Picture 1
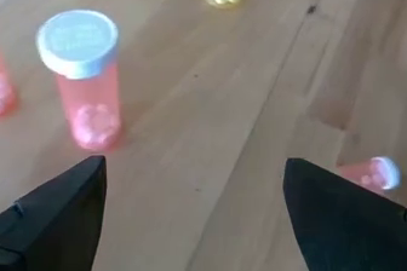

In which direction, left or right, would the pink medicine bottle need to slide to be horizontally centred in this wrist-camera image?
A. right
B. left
A
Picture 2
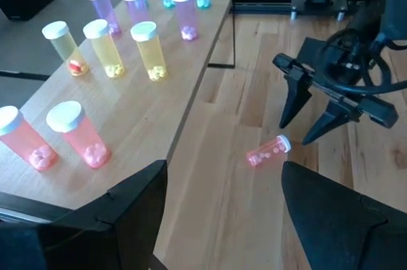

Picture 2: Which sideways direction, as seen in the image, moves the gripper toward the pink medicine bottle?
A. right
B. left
A
